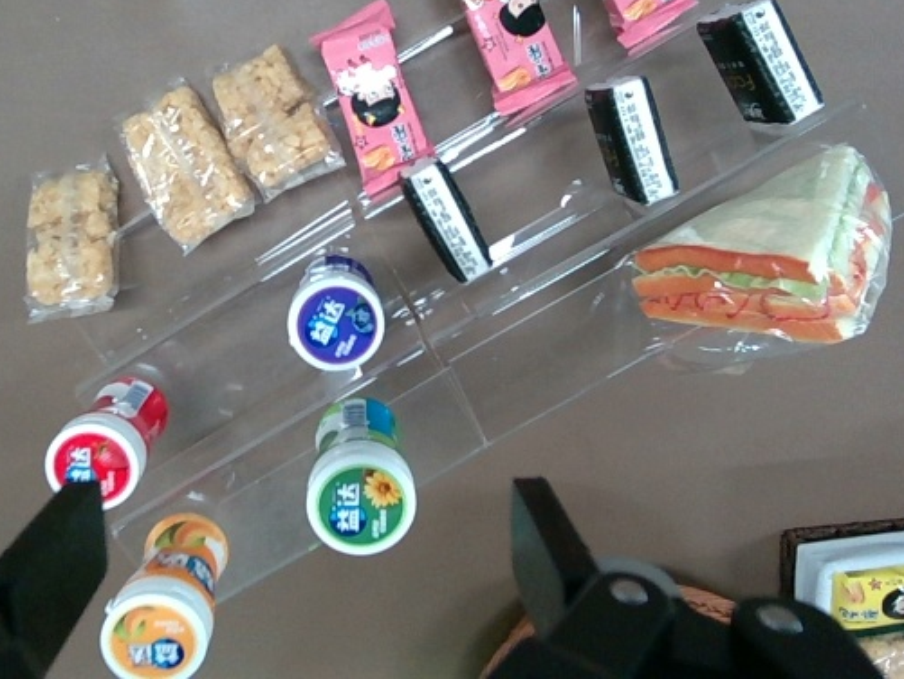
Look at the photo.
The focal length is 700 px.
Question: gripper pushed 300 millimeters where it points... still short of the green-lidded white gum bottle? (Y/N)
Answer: N

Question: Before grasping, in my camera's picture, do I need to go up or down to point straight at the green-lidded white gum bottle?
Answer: Going by the hand-eye camera, the hand must shift toward the green-lidded white gum bottle down.

